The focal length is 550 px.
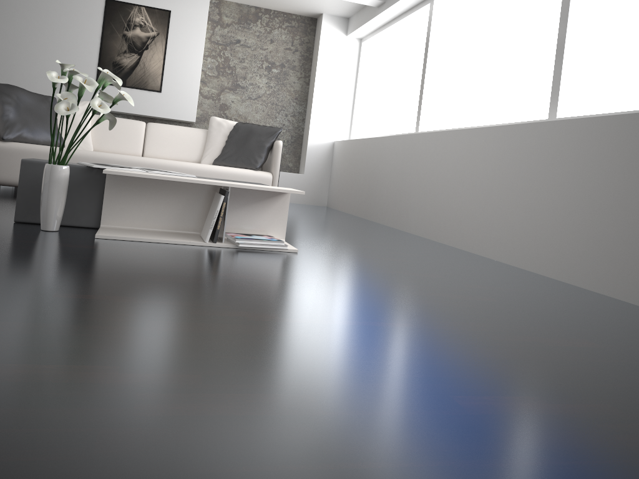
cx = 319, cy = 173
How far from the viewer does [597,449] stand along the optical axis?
0.94 meters

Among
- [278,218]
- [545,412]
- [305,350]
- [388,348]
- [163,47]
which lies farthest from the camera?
[163,47]

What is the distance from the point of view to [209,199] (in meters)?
2.94

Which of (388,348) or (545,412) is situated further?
(388,348)

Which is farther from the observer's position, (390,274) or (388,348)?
(390,274)

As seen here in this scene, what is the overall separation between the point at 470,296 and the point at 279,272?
76 centimetres

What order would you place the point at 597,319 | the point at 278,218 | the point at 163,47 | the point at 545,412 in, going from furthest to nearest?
1. the point at 163,47
2. the point at 278,218
3. the point at 597,319
4. the point at 545,412

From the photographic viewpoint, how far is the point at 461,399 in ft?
3.58

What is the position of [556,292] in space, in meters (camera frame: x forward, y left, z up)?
(2.52, -1.08, -0.55)

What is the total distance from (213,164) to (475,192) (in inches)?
89.6

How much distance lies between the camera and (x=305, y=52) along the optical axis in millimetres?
7393

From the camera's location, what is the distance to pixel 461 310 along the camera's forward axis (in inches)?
75.2

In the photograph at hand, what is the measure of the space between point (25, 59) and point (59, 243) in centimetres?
484

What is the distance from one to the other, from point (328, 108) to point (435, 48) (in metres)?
2.18

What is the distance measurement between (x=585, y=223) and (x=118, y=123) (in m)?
3.80

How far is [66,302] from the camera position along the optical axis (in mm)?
1436

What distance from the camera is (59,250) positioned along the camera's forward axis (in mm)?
2130

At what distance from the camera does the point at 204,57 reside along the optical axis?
7.05 metres

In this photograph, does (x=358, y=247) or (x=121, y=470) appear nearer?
(x=121, y=470)

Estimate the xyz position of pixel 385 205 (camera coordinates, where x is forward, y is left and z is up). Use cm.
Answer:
(533, -64, -31)

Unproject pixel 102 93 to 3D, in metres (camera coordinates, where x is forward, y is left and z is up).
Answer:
(2.62, 1.03, 0.38)

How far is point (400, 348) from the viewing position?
4.54 ft

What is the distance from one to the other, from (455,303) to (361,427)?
1.18 metres
